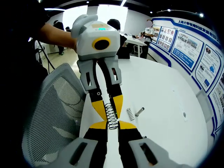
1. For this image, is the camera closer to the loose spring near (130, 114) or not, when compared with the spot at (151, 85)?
Yes.
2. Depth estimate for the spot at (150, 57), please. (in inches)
134.5
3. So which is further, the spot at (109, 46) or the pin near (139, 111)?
pin near (139, 111)
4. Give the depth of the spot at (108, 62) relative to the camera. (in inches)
5.6
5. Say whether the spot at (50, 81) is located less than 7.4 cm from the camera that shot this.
No.
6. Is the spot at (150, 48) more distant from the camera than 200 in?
No.
